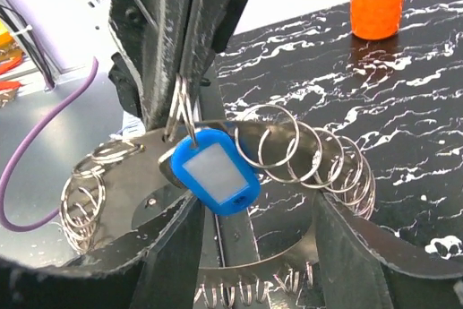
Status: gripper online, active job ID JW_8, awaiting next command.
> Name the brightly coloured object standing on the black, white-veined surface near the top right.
an orange container
> Would the gripper have to move left or right to meet the spot at column 212, row 171? Reply in plain English.
From the hand's current position, the spot at column 212, row 171 is to the left.
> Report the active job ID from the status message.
JW_8
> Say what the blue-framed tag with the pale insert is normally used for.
labelling keys
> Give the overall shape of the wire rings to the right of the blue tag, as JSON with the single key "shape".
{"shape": "circular"}
